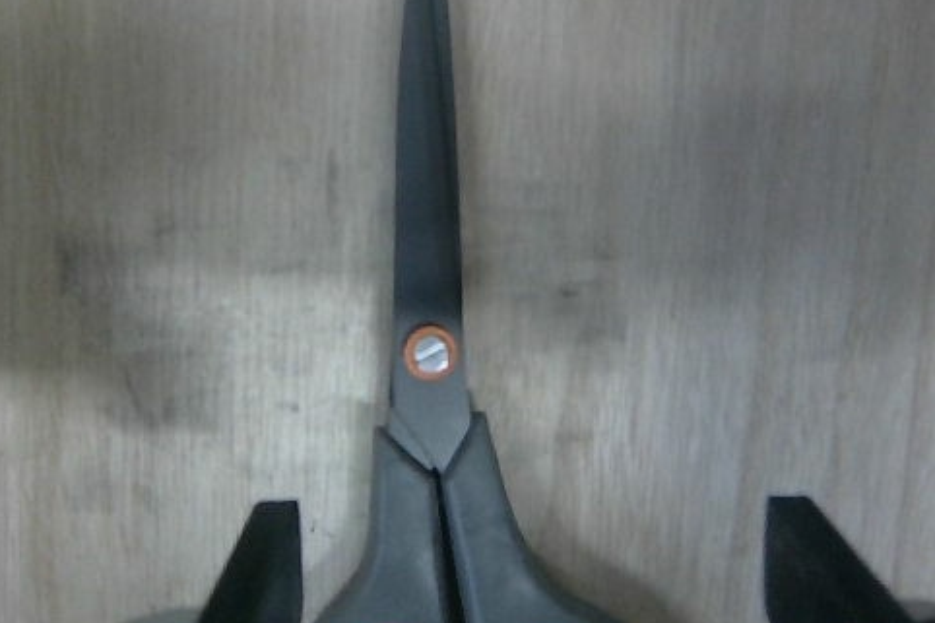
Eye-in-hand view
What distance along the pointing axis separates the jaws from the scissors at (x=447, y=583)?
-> 2.1 cm
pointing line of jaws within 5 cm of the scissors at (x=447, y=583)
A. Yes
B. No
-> A
